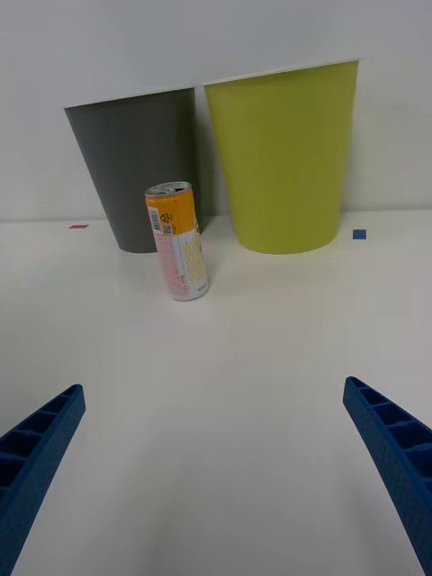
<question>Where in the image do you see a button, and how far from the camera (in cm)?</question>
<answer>Not visible</answer>
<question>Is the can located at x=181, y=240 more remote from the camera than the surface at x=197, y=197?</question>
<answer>No</answer>
